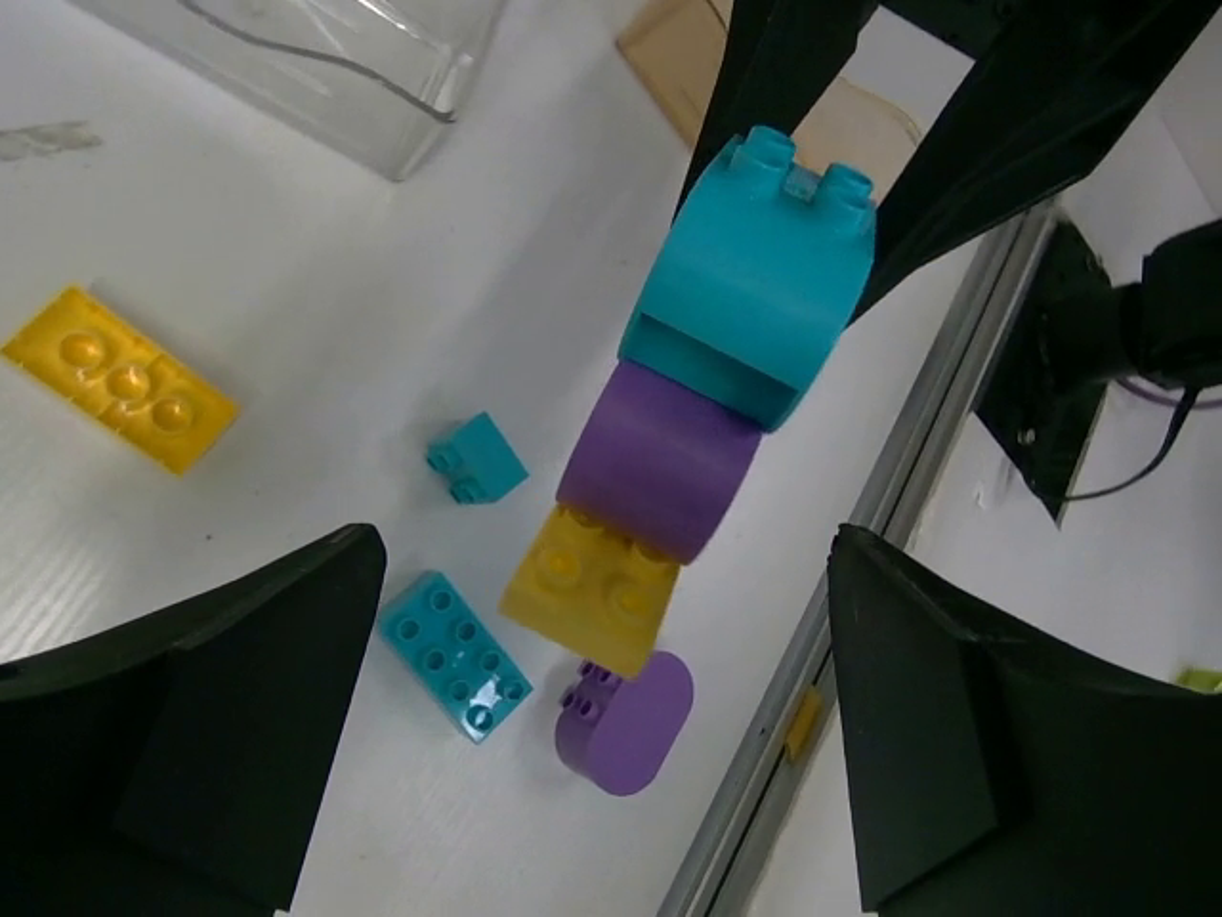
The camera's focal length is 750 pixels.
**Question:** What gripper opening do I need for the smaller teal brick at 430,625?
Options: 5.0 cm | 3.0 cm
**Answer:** 3.0 cm

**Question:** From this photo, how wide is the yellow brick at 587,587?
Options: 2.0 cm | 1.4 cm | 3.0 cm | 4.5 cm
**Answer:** 3.0 cm

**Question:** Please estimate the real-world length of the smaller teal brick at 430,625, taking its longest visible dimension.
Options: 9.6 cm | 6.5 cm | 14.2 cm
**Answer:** 6.5 cm

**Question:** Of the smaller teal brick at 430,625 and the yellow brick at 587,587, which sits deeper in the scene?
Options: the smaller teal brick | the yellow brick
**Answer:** the smaller teal brick

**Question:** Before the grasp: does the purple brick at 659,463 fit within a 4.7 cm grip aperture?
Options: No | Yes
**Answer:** Yes

